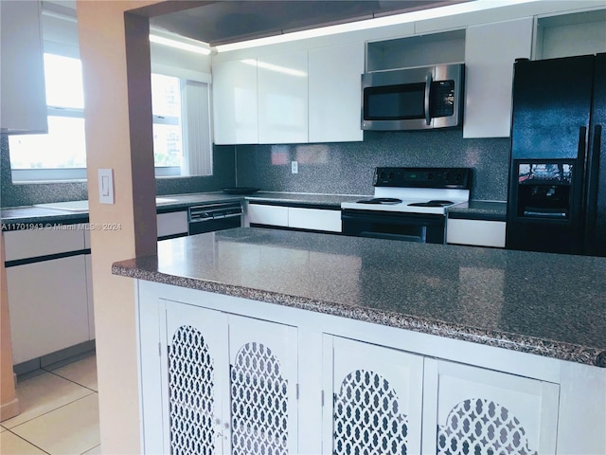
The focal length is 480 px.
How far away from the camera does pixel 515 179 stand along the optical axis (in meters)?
2.76

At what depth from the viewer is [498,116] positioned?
3135 millimetres

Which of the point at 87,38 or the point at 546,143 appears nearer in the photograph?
the point at 87,38

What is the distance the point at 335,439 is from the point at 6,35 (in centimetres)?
236

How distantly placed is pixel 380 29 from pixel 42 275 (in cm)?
280

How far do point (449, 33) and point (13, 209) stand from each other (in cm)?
314

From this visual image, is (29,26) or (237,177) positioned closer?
(29,26)

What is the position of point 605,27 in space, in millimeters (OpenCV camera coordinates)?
(1936, -1275, 3055)

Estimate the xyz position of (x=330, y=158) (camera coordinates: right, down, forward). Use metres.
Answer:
(0.25, -0.61, 4.22)

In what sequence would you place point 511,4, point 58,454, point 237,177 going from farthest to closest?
point 237,177 > point 511,4 > point 58,454

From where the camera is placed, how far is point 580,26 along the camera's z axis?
10.3ft

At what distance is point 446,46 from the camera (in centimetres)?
359

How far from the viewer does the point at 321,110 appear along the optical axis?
3.84m

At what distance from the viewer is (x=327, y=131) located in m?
3.84

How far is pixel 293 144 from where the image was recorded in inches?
174

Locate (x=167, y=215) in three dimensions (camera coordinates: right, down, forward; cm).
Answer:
(-96, -8, 339)

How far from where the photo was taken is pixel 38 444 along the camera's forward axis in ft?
7.25

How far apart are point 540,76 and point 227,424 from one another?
8.00 feet

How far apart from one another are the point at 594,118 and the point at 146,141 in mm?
2274

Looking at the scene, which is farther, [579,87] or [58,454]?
[579,87]

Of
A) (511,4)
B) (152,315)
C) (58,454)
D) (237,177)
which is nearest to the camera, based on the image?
(152,315)

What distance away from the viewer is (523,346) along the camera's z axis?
869 mm

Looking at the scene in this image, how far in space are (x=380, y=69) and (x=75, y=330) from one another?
289cm
